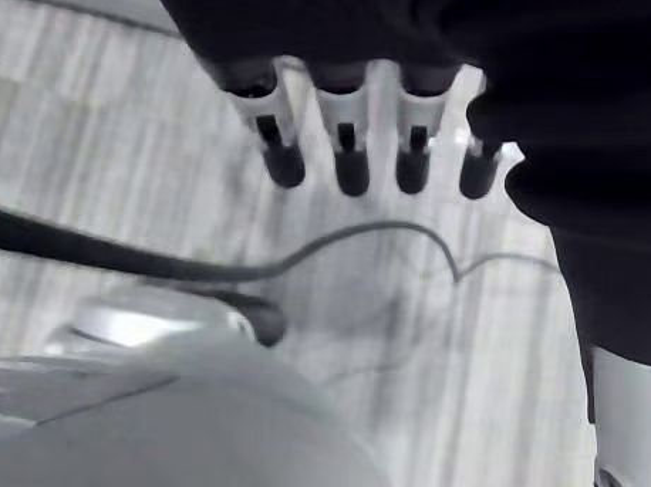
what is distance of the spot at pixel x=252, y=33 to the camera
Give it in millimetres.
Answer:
~95 mm
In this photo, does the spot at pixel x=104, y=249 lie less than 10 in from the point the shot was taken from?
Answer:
yes
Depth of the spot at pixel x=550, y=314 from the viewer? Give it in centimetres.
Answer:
~70.6 cm
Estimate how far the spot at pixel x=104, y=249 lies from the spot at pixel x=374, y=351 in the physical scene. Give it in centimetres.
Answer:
~55.9 cm
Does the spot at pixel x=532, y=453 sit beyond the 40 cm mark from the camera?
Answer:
yes
